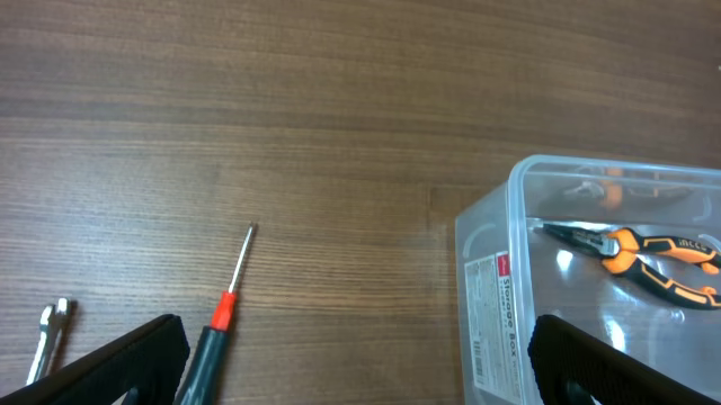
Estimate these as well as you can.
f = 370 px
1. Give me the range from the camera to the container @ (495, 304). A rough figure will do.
21 centimeters
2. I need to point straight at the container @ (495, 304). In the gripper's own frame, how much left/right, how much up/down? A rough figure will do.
right 8 centimeters / down 7 centimeters
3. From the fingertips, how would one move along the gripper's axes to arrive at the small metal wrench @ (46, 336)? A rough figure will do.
left 19 centimeters / down 9 centimeters / forward 9 centimeters
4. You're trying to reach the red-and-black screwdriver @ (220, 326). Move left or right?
left
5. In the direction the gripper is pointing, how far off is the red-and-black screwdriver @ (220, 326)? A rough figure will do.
10 centimeters
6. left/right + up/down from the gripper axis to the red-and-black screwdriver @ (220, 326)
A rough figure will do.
left 9 centimeters / down 10 centimeters
